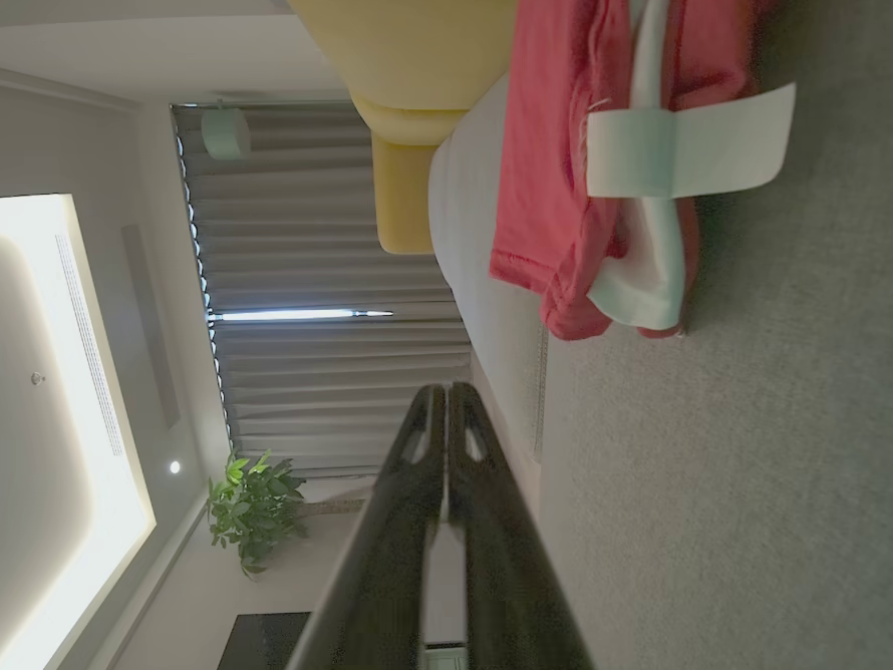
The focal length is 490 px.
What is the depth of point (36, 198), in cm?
239.3
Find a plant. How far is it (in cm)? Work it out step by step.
Position in the image: (256, 498)
Endpoints: (253, 466), (262, 571)
Span in pixels = √((262 - 253)² + (571 - 466)²) = 105 px
Physical span ≈ 72.0 cm
Depth = focal length · physical span / span in pixels = 490 · 72.0 / 105 = 336.0 cm
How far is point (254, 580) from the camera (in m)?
3.262
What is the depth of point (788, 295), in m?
0.144
